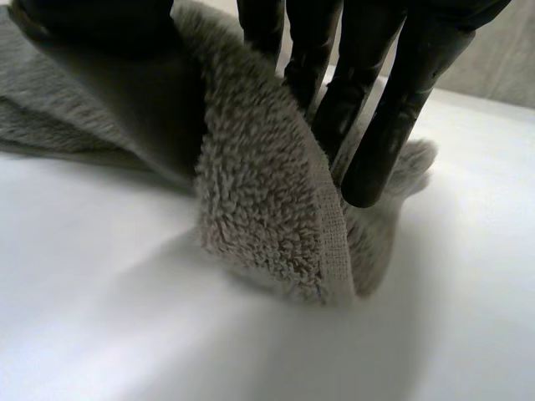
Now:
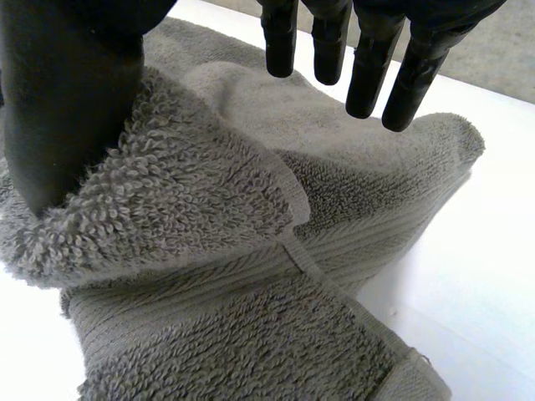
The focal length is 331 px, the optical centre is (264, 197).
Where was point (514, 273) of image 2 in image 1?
out of view
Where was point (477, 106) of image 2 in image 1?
out of view
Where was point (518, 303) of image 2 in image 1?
out of view
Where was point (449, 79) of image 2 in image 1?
out of view
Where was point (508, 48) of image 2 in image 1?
out of view
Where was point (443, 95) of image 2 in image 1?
out of view
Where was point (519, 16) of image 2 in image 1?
out of view
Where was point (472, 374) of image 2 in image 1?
out of view
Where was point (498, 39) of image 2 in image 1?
out of view
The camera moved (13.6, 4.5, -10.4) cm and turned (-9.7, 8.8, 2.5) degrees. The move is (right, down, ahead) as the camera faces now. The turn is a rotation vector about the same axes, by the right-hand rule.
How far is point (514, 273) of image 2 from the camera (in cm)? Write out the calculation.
Same point in image 1: out of view, so can't triangulate
Depth by eye ≈ 29.0 cm
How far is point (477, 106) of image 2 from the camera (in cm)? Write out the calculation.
Same point in image 1: out of view, so can't triangulate
Depth by eye ≈ 49.3 cm
